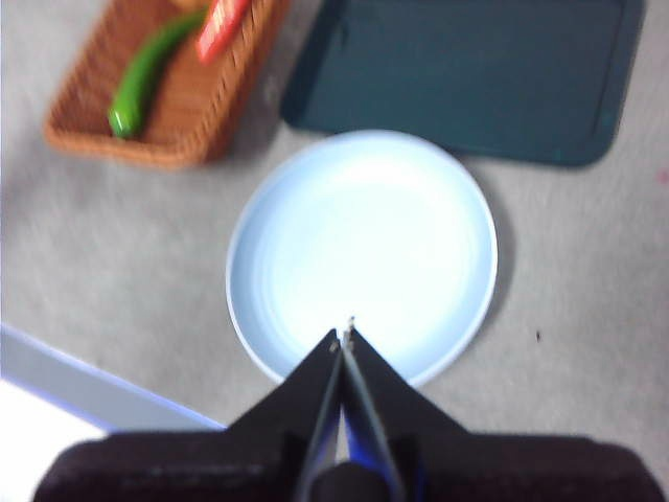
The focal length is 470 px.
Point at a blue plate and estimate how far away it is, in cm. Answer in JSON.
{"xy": [370, 227], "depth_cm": 36.1}
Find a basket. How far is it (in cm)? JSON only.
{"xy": [189, 114], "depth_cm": 44.8}
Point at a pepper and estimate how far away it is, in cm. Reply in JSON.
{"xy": [127, 114], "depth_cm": 43.2}
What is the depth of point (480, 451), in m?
0.056
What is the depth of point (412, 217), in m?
0.352
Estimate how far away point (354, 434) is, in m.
0.106
